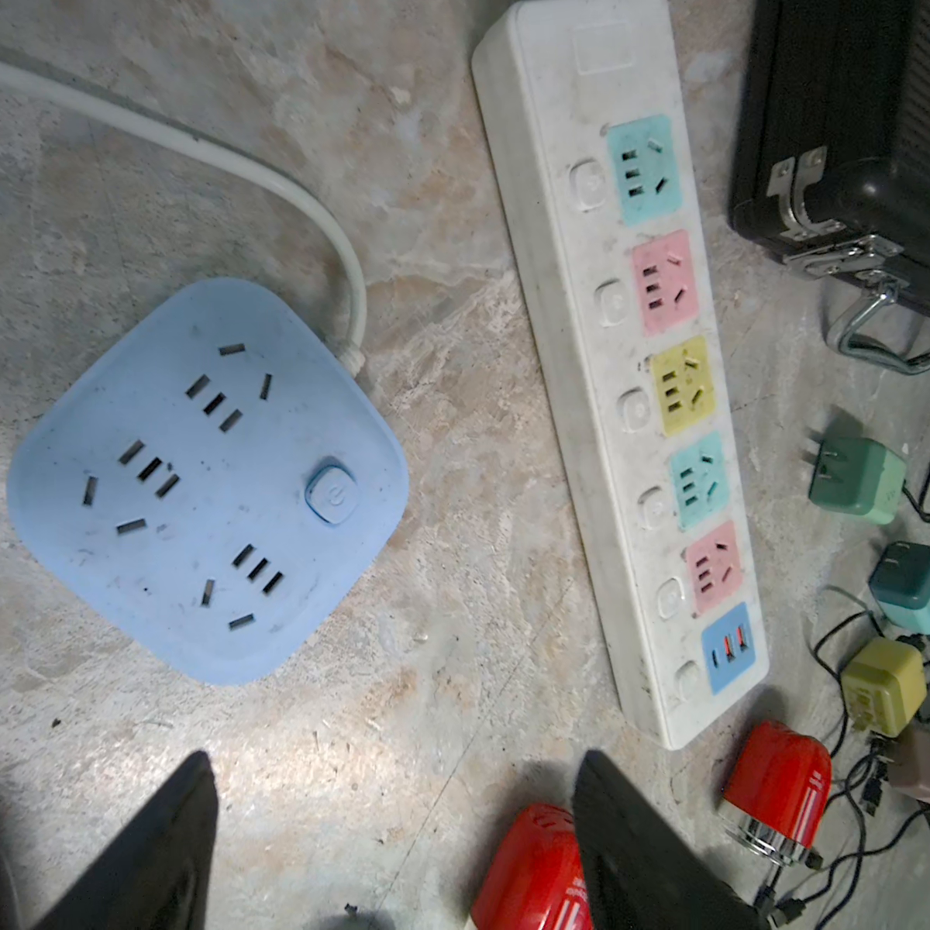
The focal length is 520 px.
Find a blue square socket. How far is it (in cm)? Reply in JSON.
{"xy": [208, 484], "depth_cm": 15.3}
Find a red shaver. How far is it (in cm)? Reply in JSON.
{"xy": [530, 869], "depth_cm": 23.0}
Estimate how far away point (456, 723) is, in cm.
23.2
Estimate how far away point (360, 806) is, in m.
0.22
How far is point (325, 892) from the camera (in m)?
0.21
